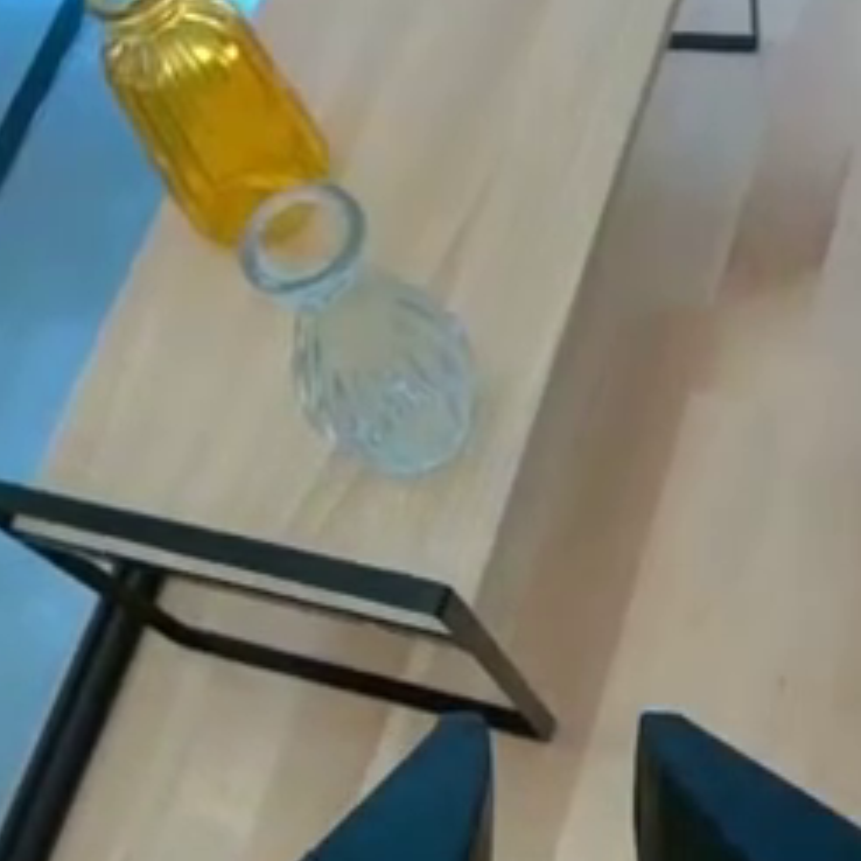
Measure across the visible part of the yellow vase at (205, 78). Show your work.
Physical size ≈ 5.6 cm
Edges: (134, 126), (259, 43)
Size in the image = √((259 − 134)² + (126 − 43)²) = 150 px
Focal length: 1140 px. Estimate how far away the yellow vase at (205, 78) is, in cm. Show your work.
Depth = focal length × physical size / size in the image = 1140 × 5.6 / 150 = 42.6 cm
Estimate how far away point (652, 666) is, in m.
0.51
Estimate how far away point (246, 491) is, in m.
0.42
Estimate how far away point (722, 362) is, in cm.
55.6
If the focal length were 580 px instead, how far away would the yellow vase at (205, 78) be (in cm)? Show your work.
Depth = focal length × physical size / size in the image = 580 × 5.6 / 150 = 21.7 cm
